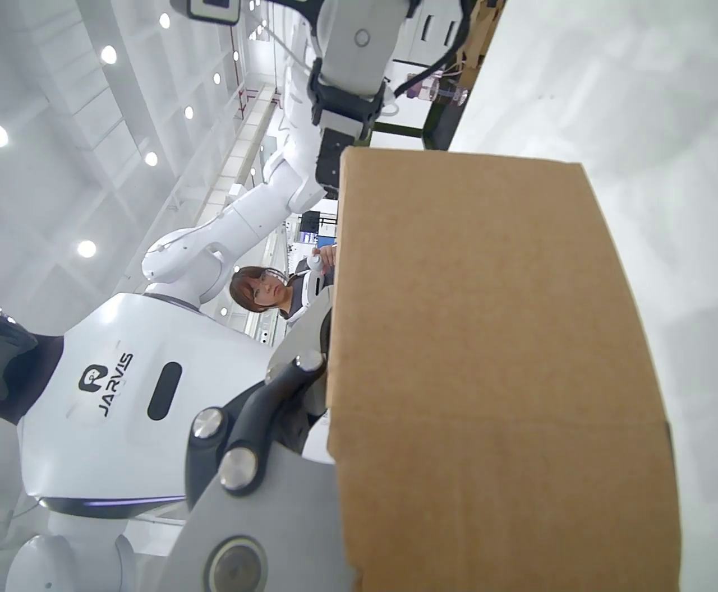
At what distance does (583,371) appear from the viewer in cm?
5.7

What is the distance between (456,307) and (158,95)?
6202mm

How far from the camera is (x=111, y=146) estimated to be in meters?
3.82

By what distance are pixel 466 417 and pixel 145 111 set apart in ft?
19.54

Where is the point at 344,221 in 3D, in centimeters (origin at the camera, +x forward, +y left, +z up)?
(7.6, 0.1, 1.8)

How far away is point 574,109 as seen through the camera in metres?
0.26

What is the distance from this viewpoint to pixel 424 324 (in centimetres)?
6.3

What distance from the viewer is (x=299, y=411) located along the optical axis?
0.07 m

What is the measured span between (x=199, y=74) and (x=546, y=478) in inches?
280.83

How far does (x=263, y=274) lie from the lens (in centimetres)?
107.0

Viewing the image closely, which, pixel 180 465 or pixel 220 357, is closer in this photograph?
pixel 180 465

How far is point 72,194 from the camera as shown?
3531 millimetres

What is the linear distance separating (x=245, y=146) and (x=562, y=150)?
6982 mm

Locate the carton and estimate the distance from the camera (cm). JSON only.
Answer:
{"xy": [494, 363], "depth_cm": 5.9}

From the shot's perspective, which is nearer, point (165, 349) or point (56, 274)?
point (165, 349)

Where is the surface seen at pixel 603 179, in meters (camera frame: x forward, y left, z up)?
(0.230, -0.244, 0.099)

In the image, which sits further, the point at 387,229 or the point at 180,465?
the point at 180,465

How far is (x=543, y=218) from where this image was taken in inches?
2.97
